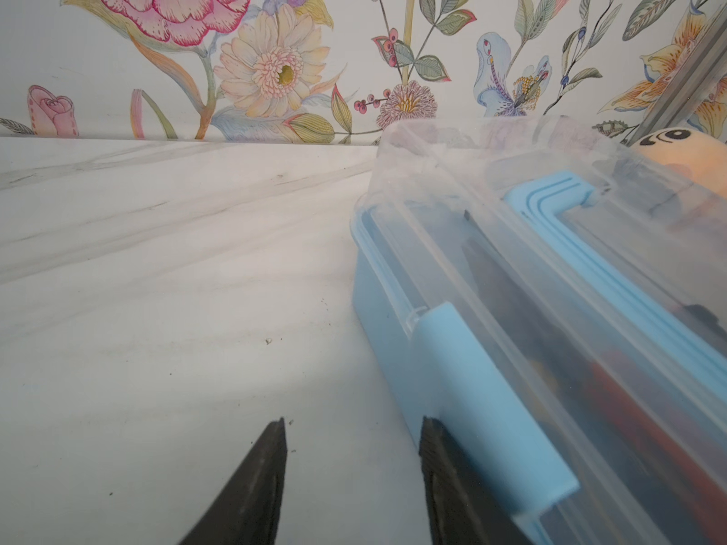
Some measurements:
How far does the camera sit from the spot at pixel [200, 32]? Give it in centimeters. Answer: 33.5 centimeters.
How far does the camera sit from the spot at pixel [278, 325]? Give it in centimeters. Answer: 21.3 centimeters.
How far does the camera sit from the spot at pixel [90, 335]? Give it in centimeters. Answer: 18.8 centimeters.
How far does the camera sit from the spot at pixel [246, 393]? Give it in centimeters. Answer: 17.9 centimeters.
